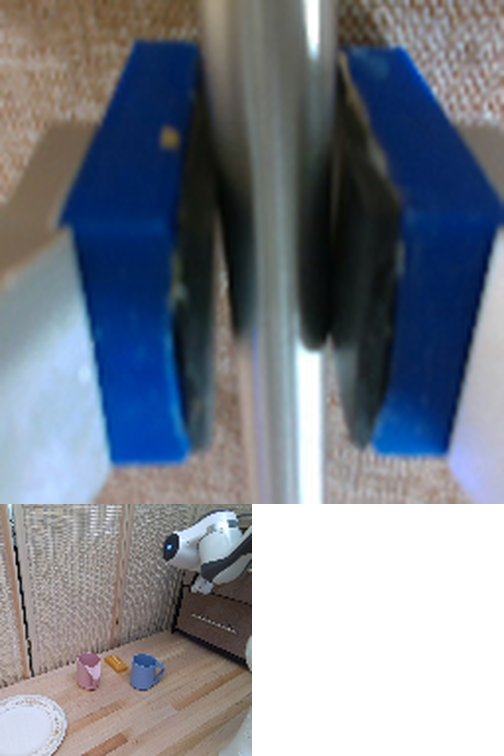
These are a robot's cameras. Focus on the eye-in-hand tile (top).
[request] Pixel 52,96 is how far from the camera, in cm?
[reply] around 13.2 centimeters
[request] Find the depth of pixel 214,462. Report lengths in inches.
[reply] around 7.2 inches
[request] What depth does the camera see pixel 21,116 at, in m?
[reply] around 0.136 meters
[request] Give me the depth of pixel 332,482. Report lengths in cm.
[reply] around 17.5 centimeters
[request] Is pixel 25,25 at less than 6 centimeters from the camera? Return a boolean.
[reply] false
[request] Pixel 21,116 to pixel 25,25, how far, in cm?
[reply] around 1.9 centimeters
